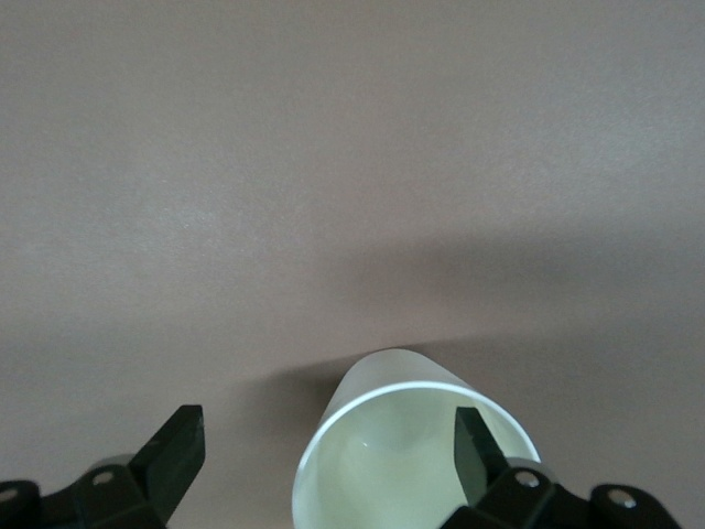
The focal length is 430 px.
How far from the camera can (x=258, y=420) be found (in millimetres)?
213

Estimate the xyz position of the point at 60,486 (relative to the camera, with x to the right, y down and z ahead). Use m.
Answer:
(-0.151, 0.110, 0.215)

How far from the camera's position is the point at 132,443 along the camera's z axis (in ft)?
0.70

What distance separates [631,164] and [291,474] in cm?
22.8

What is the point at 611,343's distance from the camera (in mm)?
212

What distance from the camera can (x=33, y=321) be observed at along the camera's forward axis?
21.0 cm

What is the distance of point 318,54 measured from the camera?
0.666 feet

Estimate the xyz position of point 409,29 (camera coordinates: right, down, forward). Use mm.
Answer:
(25, -115, 203)

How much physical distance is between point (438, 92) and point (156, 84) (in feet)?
0.45

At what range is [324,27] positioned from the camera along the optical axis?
0.20 m

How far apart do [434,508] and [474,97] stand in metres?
0.18

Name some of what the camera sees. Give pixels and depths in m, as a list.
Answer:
- cup (386, 463): 0.204 m

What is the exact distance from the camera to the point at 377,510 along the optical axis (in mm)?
177

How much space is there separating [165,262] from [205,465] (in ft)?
0.34

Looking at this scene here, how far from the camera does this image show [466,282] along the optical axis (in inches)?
8.26
